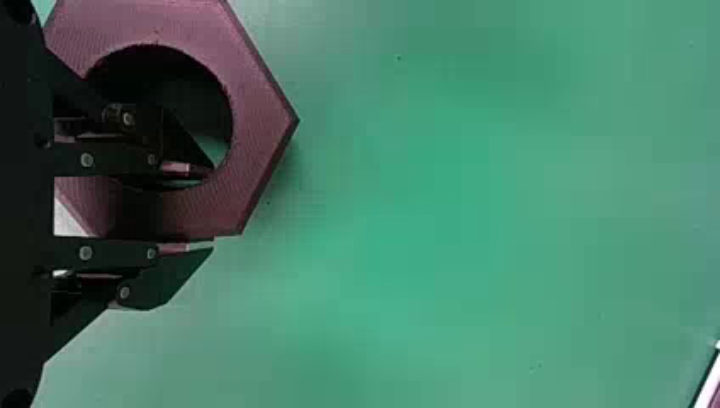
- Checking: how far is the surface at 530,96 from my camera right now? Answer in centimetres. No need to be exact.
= 26
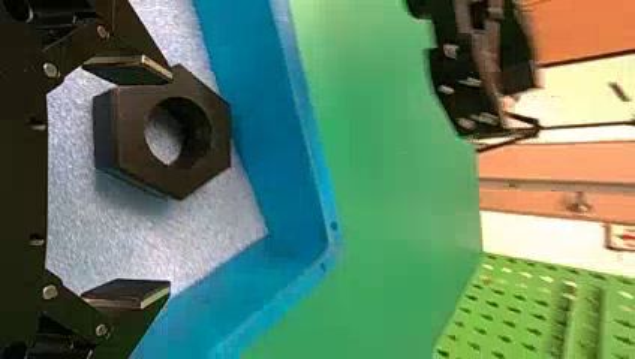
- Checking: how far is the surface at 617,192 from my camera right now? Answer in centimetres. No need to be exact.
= 143
